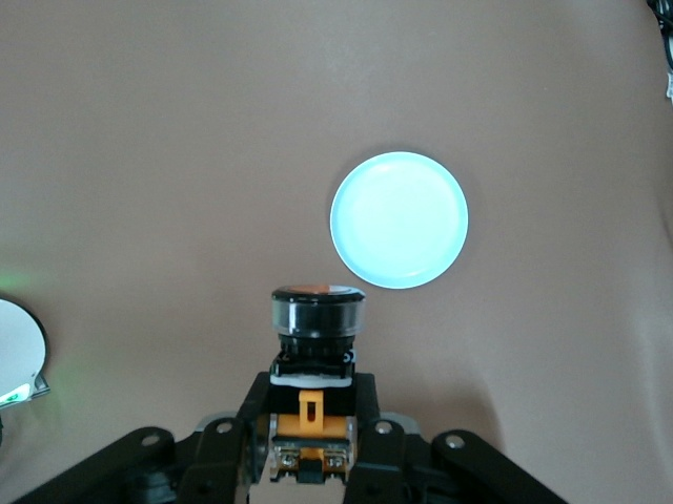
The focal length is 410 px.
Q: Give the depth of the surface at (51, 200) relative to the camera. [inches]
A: approximately 23.1 in
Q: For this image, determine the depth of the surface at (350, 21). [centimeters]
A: approximately 52.9 cm
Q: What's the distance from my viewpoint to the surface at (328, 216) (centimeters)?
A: approximately 57.4 cm
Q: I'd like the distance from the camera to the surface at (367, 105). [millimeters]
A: approximately 546 mm
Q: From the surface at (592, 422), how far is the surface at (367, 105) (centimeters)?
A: approximately 57.5 cm
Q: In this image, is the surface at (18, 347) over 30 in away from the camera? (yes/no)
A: no
